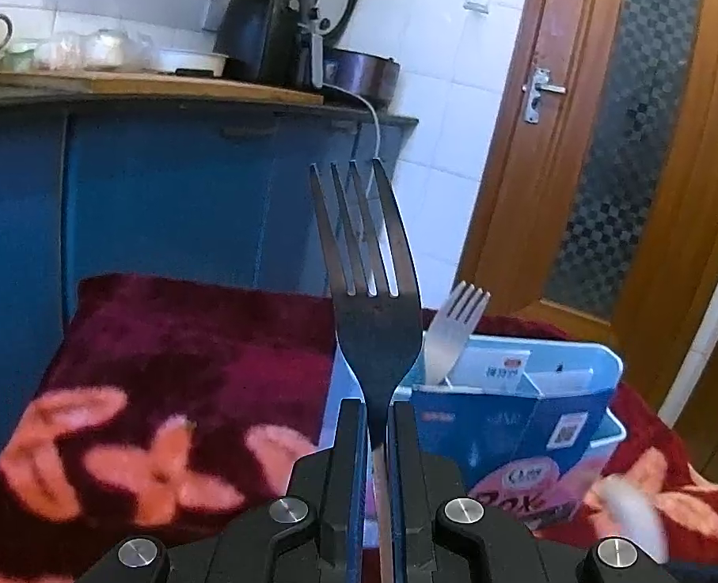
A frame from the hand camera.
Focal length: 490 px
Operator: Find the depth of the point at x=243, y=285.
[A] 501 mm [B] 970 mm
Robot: B
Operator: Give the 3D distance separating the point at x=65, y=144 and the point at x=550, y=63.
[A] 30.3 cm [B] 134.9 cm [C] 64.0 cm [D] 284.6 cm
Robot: B
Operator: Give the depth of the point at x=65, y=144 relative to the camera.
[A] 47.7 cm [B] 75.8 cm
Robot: A
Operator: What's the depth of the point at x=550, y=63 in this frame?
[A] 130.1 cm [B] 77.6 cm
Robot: A
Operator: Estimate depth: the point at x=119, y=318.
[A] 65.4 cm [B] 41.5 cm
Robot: B
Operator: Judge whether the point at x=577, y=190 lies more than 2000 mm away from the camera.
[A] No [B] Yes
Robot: A
